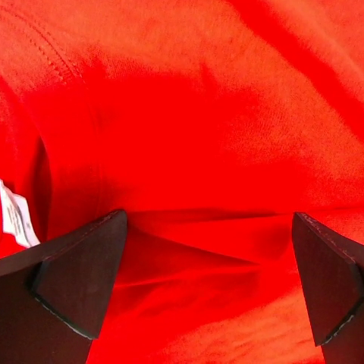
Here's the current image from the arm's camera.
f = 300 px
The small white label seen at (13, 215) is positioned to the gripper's left.
